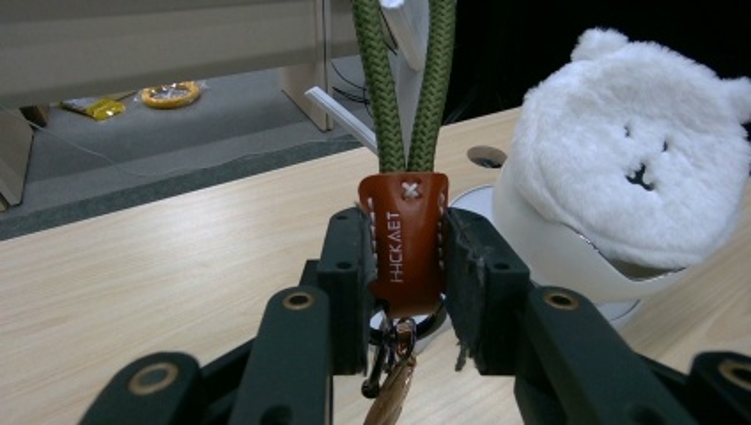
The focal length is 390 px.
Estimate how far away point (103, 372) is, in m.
0.241
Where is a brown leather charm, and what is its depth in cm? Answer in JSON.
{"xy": [402, 197], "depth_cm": 9.8}
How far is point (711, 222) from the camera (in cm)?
22.5
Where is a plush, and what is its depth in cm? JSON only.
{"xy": [629, 154], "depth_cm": 22.7}
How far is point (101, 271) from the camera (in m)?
0.301
